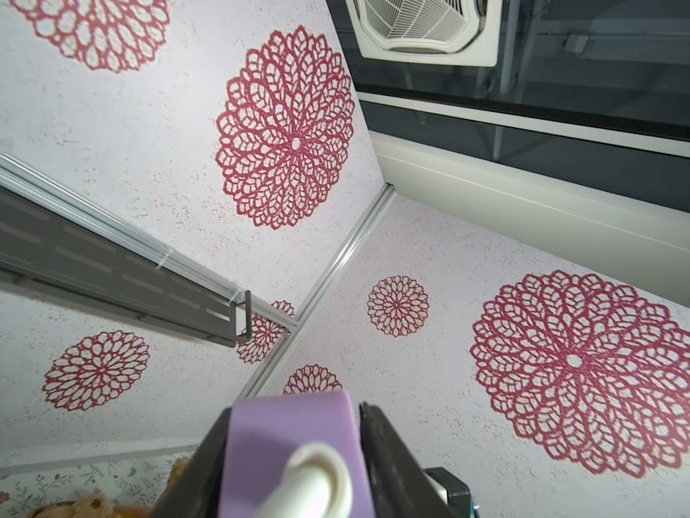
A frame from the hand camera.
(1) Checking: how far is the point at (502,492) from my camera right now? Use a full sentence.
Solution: The estimated depth of the point at (502,492) from the camera is 65.9cm.
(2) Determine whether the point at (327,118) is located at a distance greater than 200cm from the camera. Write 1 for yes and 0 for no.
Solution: 0
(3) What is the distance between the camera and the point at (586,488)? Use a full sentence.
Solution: The depth of the point at (586,488) is 62.6cm.
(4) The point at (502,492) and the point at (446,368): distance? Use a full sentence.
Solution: The vector from the point at (502,492) to the point at (446,368) has a length of 24.1cm.
